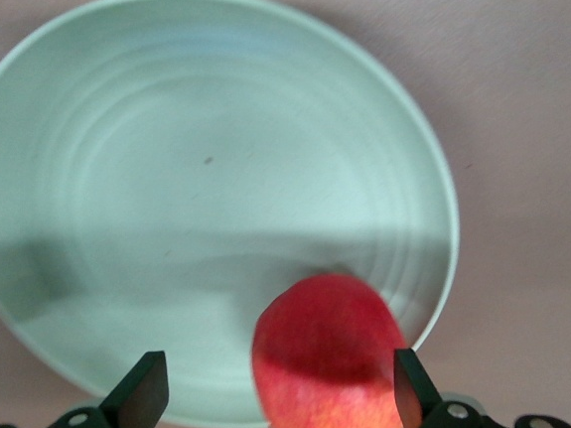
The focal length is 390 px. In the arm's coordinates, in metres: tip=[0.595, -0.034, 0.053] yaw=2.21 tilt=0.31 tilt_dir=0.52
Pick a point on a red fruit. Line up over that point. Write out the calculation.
Red fruit: at (329, 361)
Going straight down, the gripper lands at: (281, 356)
Offset right in the image ≈ 0.021 m
Offset up in the image ≈ 0.001 m
Image right, in the arm's axes = (cos(yaw), sin(yaw)) = (cos(2.21), sin(2.21)) = (-0.597, 0.803)
Image up, in the arm's axes = (-sin(yaw), cos(yaw)) = (-0.803, -0.597)
Move = offset right × image right + offset up × image up = 0.021 × (-0.597, 0.803) + 0.001 × (-0.803, -0.597) = (-0.013, 0.016) m
Target = tip + move = (0.595, -0.034) + (-0.013, 0.016) = (0.582, -0.018) m
Distance to move = √((-0.013)² + 0.016²) = 0.021 m
Lined up before the move (within 0.02 m)? 0.021 ≥ 0.02, so no
